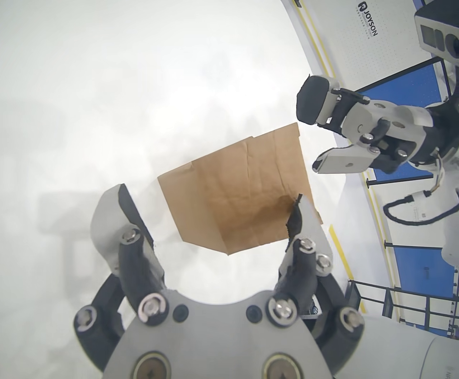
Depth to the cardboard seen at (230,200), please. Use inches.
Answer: About 4.9 in.
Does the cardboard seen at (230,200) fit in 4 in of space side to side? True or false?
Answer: True.
